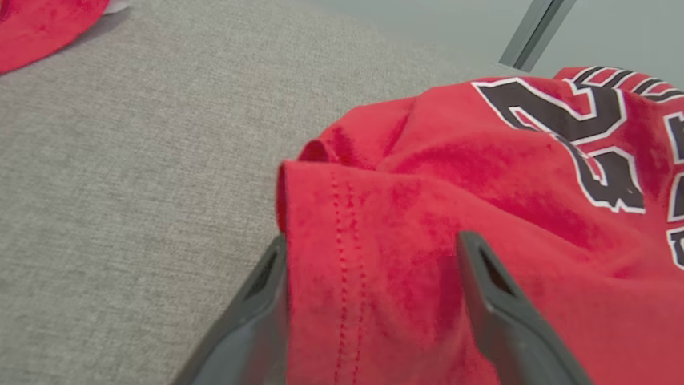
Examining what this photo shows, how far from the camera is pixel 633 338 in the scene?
0.114 m

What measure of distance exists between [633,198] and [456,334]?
152mm

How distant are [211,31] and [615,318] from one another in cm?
24.4

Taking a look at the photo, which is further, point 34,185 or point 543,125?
point 543,125

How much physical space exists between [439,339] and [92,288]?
10.0 cm

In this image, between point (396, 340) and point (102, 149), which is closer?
point (396, 340)

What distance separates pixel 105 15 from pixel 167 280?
0.172m

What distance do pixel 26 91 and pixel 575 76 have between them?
0.894ft

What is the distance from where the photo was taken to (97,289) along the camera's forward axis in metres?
0.119

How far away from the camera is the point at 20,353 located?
4.10 inches

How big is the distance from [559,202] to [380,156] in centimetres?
7.5

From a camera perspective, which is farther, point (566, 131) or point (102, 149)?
point (566, 131)

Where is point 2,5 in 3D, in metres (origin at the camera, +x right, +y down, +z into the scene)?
(-0.160, -0.089, 0.201)

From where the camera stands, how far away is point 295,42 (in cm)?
26.0

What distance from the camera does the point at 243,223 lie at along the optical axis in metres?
0.145

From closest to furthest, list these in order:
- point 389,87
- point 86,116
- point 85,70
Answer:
1. point 86,116
2. point 85,70
3. point 389,87

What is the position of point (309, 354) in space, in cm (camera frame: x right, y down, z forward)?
(-0.8, 4.2, 10.1)

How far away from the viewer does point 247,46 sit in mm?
236

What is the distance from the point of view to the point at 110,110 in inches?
6.71

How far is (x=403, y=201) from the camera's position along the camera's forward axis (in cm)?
10.9

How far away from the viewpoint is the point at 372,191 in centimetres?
10.8

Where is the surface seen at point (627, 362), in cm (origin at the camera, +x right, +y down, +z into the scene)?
(9.4, 5.6, 11.5)

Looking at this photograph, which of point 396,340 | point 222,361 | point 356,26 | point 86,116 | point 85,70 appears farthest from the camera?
point 356,26
